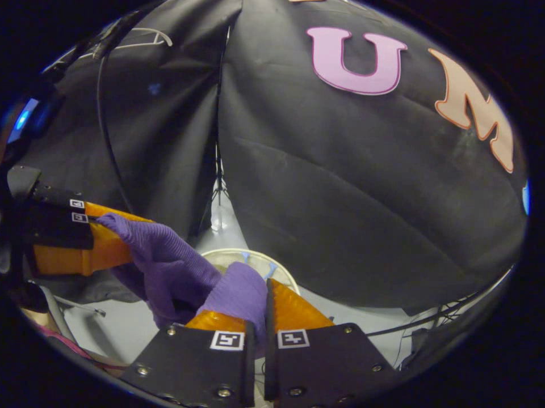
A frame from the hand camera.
does the camera sit more than 13 in from point (320,217)

yes

Estimate the real-world distance between point (320,217) and point (317,324). No need to be exact.

20 in

How far away does point (317,324) sit from the point where this was shot? No need to be exact.

3 in

Point (192,165) vs point (135,193): is the first one nearer the camera?

no

the camera and point (408,154) more than 6 in apart?

yes

Distance between point (408,154) and point (135,193) please
No need to be exact.

33 in

Please tell me the depth of point (238,322) as seen from the camera. No need to be exact.

3 in

I need to know: is point (374,101) over 5.4 in from the camera?

yes

